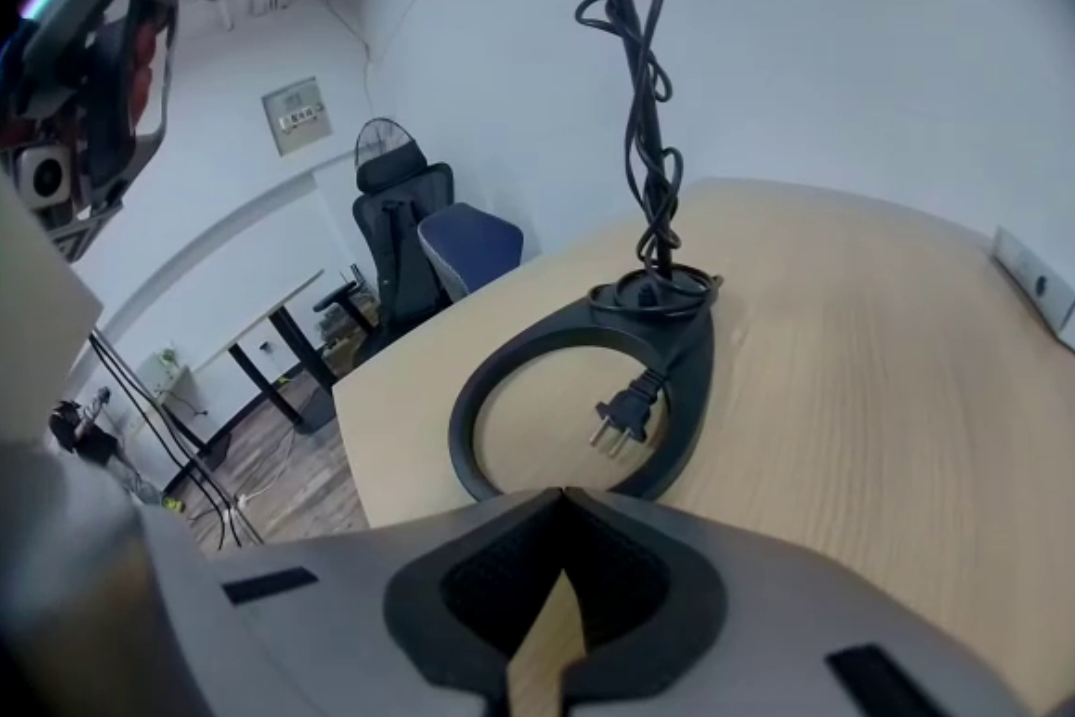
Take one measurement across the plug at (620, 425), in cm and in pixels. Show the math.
True span ≈ 4.3 cm
Edges: (611, 455), (635, 379)
Span in the image = √((635 − 611)² + (455 − 379)²) = 80 px
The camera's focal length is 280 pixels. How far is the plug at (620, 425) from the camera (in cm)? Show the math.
Distance = focal length × true span / span in the image = 280 × 4.3 / 80 = 15.1 cm
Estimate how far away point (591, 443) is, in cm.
14.5
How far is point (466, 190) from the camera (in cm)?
156.7
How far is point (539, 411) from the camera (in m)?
0.17
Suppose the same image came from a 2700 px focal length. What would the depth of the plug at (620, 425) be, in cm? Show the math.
Distance = focal length × true span / span in the image = 2700 × 4.3 / 80 = 145.1 cm
